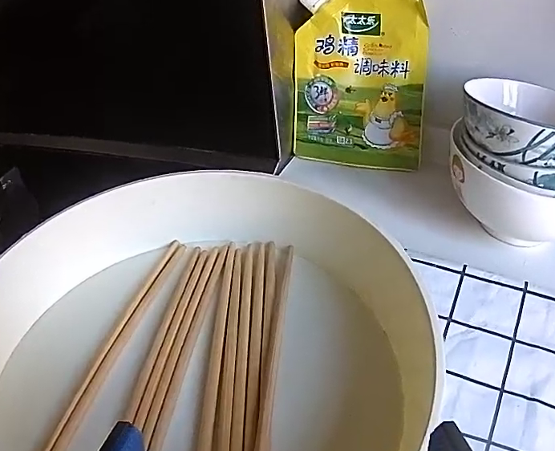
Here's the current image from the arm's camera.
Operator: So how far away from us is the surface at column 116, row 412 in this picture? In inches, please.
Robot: 10.2 in
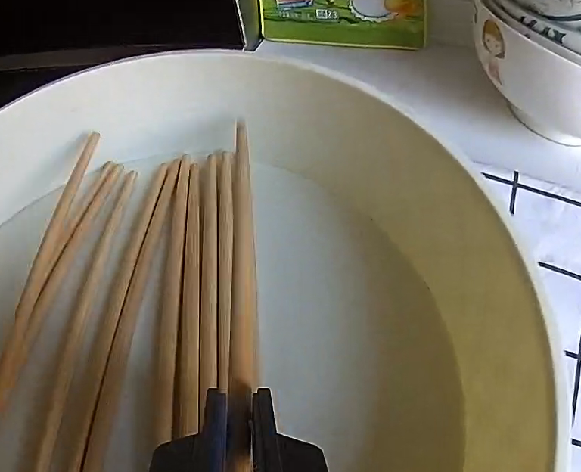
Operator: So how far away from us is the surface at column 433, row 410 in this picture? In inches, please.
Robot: 5.9 in
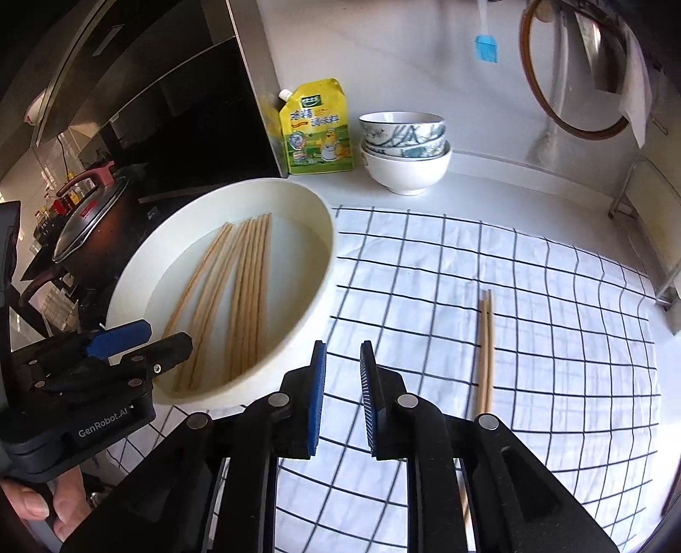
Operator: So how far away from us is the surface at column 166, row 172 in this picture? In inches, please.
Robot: 19.2 in
